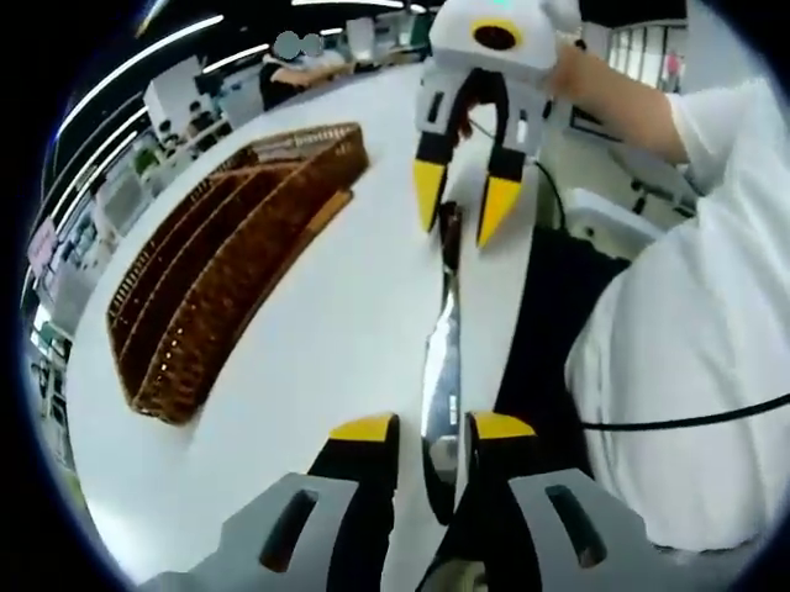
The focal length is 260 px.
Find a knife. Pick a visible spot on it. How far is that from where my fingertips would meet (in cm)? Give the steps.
Where the fingertips would meet: at (415, 404), depth ≈ 12.4 cm
Knife: at (440, 426), depth ≈ 12.2 cm
Forward = object depth - fingertip depth = 12.2 - 12.4 = -0.2 cm
Right of the fingertips ≈ 1.2 cm
Down from the fingertips ≈ 1.1 cm
Distance = √(forward² + right² + down²) = √((-0.2)² + 1.2² + 1.1²) = 1.6 cm
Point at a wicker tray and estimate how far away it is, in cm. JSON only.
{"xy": [210, 301], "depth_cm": 13.8}
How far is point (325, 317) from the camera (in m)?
0.163
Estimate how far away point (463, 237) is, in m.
0.189
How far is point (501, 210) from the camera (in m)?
0.152
